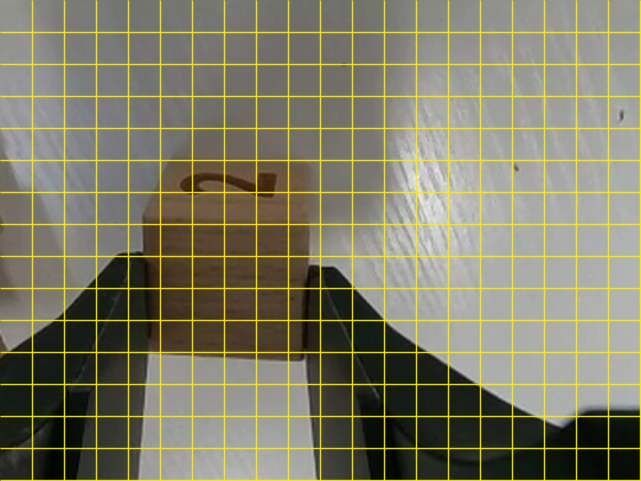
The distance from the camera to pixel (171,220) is 0.134m.
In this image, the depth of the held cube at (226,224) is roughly 0.134m.
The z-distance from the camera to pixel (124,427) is 0.112m.
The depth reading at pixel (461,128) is 0.160m.
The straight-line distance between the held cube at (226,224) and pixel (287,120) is 0.033m.
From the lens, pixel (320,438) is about 0.125m away.
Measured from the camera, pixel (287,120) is 0.157m away.
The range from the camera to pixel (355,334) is 0.104m.
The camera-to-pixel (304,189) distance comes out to 0.146m.
